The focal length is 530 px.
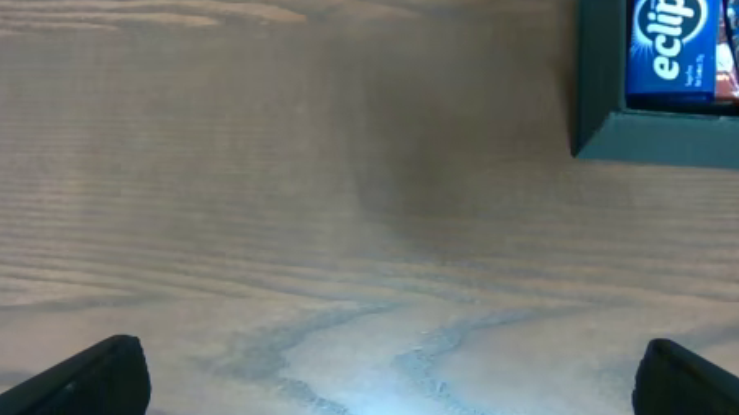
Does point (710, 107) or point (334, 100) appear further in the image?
point (334, 100)

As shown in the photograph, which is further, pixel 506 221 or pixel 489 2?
pixel 489 2

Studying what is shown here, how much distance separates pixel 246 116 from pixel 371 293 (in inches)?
5.45

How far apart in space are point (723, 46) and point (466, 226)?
0.522ft

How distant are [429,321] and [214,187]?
156 mm

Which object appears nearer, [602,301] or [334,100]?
[602,301]

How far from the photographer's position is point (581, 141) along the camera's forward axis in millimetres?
293

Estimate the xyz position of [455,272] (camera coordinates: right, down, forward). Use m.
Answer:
(0.049, 0.037, 0.305)

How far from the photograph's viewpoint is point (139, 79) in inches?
14.12

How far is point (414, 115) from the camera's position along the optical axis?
12.78 inches

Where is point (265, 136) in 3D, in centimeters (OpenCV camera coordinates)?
(-6.6, -4.5, 33.7)

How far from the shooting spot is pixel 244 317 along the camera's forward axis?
320 mm

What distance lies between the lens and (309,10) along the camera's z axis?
1.142 feet

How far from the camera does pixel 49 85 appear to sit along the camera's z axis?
1.209ft

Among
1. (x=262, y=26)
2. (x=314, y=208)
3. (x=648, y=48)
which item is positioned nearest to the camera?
(x=648, y=48)

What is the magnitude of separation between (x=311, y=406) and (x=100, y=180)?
0.198 metres

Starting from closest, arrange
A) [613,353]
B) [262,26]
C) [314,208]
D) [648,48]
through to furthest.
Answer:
[648,48]
[613,353]
[314,208]
[262,26]

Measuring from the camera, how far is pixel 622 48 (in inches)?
9.11

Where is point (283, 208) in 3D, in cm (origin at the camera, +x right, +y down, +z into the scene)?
(-5.2, 0.0, 32.8)

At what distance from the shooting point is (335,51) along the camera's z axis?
34.0cm

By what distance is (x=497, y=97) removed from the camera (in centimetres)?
31.9

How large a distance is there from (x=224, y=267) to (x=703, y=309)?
27.2 cm

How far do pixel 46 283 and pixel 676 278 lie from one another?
0.377 m
